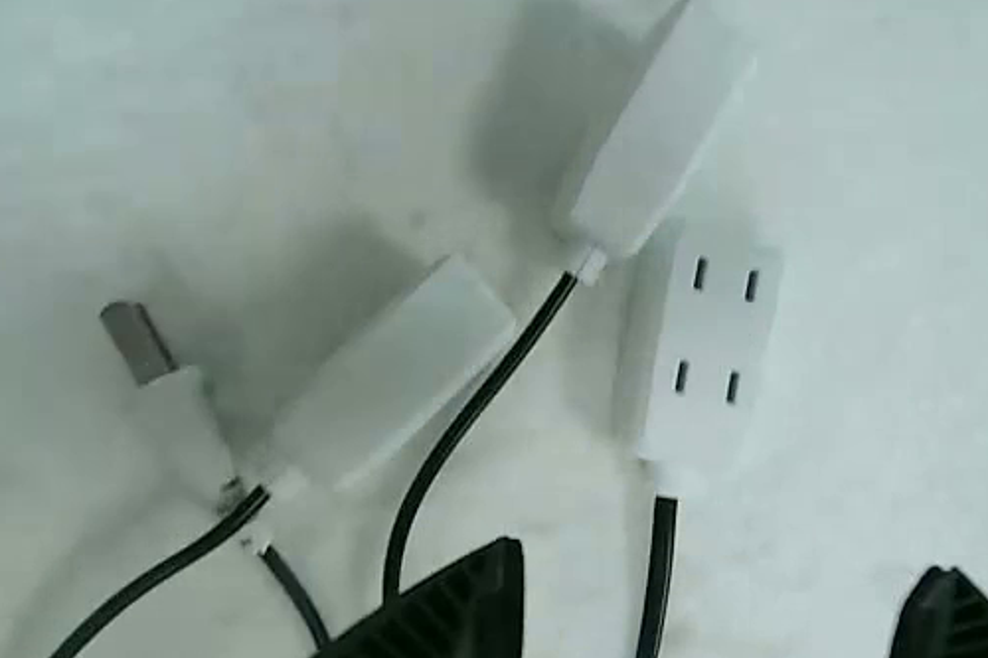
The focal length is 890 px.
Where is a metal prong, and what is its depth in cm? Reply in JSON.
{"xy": [135, 346], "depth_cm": 19.4}
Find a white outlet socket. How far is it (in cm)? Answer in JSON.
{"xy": [702, 342], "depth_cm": 21.5}
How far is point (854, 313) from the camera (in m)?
0.240
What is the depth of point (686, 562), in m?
0.227
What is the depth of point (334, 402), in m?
0.189
